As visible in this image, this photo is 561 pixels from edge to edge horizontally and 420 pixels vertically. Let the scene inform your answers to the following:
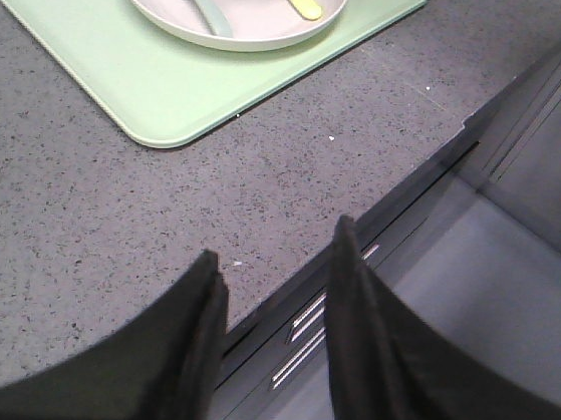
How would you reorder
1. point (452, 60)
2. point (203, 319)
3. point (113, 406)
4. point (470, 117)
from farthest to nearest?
point (452, 60), point (470, 117), point (203, 319), point (113, 406)

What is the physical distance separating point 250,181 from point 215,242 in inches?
2.25

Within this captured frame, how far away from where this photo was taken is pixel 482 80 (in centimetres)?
46.5

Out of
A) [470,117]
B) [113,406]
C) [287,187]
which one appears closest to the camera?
[113,406]

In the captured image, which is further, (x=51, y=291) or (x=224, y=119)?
(x=224, y=119)

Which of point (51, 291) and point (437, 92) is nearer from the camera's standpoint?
point (51, 291)

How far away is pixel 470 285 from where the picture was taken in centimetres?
118.3

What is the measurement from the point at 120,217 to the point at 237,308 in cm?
10.5

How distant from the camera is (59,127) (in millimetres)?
380

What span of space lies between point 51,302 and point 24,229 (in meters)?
0.058

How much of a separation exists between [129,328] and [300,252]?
264 mm

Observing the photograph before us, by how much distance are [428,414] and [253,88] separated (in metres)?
0.380

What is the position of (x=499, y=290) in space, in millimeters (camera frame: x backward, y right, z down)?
(-1185, 519, 189)

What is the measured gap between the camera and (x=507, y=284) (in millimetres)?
1195

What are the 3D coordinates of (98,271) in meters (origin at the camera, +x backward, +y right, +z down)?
(-0.324, -0.117, 0.039)

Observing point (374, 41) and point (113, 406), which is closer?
point (113, 406)

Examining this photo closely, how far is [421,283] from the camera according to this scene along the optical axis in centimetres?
117.5

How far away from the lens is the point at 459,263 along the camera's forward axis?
3.975ft

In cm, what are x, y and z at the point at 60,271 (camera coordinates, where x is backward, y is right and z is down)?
(-32.1, -14.0, 3.9)

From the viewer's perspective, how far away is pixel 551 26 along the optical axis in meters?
0.527

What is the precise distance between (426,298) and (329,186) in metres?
0.862

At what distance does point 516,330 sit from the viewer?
113.5cm

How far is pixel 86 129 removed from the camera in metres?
0.382
